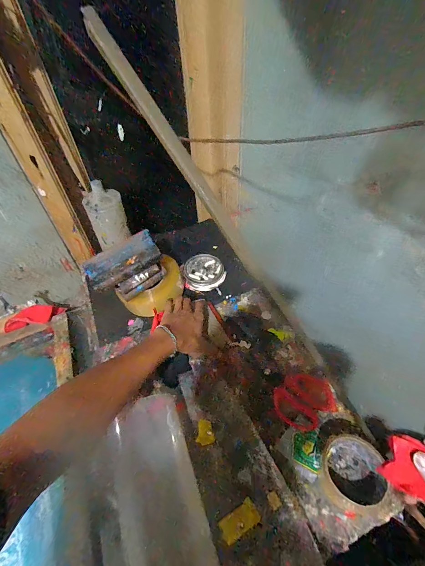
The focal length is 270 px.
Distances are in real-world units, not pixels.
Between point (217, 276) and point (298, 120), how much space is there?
0.429 meters

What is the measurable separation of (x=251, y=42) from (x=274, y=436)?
0.769 metres

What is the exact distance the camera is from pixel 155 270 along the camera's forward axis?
0.600 meters

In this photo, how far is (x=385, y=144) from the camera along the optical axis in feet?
1.912

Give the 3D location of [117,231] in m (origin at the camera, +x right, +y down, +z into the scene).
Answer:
(-0.218, -0.118, 0.631)

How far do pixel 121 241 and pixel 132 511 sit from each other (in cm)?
50.3

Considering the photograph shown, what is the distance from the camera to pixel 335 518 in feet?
1.238

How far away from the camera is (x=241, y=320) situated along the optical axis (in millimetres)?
622

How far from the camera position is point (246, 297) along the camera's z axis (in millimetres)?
658

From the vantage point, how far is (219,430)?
0.465 m

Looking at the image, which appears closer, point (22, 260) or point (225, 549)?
point (225, 549)

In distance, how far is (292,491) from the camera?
1.318ft

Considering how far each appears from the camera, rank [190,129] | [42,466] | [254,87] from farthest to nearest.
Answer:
[190,129] → [254,87] → [42,466]

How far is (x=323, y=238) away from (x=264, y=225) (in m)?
0.192

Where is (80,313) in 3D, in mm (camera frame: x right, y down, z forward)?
(-306, 71, 637)

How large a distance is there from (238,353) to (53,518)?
38.3 cm

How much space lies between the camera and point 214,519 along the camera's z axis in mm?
387

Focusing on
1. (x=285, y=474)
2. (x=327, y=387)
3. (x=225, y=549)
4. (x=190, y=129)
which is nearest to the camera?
(x=225, y=549)

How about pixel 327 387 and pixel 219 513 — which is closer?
pixel 219 513

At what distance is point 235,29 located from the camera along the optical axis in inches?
22.14

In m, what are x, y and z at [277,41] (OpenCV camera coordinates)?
(0.136, -0.509, 0.576)

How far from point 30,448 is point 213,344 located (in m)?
0.353

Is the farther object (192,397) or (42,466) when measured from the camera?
(192,397)
